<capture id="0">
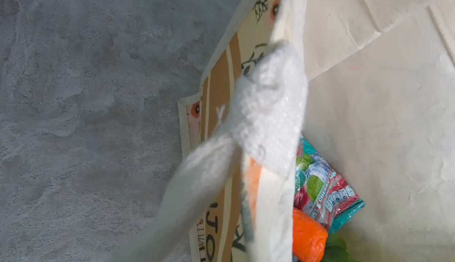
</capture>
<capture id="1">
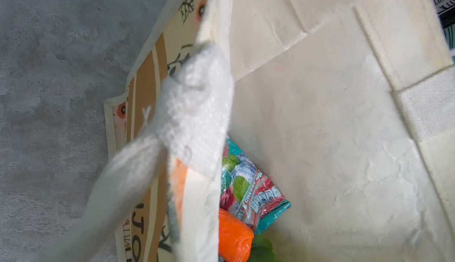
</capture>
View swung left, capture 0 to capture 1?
No
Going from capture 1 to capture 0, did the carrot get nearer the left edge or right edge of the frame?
Right edge
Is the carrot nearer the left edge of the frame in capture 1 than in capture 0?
Yes
